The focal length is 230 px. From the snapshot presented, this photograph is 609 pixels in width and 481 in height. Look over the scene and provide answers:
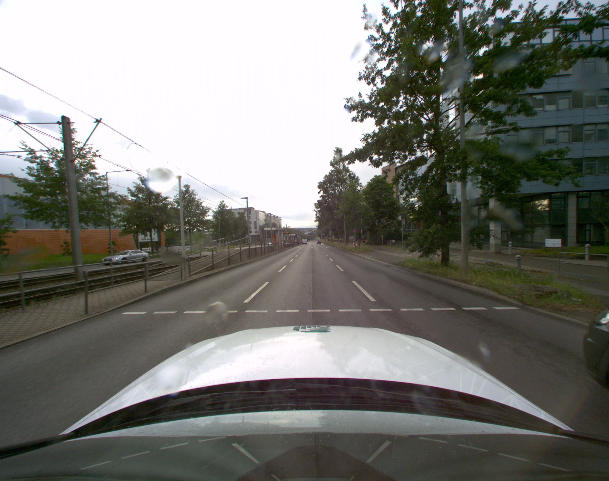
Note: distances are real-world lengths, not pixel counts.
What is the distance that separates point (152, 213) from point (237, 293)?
34589 millimetres

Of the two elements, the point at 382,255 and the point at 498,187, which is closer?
the point at 498,187

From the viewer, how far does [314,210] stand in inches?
1678

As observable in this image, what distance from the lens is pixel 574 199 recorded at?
23.9 meters

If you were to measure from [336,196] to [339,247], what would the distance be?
978cm

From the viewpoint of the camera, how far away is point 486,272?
7.32 m

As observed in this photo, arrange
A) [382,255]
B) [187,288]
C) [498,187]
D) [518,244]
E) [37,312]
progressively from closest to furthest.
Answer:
[37,312] → [187,288] → [498,187] → [382,255] → [518,244]

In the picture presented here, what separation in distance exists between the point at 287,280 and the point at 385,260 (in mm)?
10147

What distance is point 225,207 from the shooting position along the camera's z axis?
6799 centimetres

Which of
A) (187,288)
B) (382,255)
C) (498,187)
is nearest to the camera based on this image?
(187,288)

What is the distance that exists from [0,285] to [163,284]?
8.32m

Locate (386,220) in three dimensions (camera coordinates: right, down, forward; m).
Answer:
(14.17, -3.29, 41.78)

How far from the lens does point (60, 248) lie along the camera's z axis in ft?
112

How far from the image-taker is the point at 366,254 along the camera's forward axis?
23609mm

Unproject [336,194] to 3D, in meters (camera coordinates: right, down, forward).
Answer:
(4.42, -7.22, 36.91)

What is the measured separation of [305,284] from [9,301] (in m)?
8.41

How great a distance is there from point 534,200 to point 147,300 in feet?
121

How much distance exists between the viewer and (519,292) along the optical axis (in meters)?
5.93

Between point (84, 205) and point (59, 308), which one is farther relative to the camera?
point (84, 205)

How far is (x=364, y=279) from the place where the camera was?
9036 mm

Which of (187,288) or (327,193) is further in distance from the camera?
(327,193)

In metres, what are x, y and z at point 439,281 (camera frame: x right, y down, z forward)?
(4.76, 1.52, 8.31)

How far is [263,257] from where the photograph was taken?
855 inches
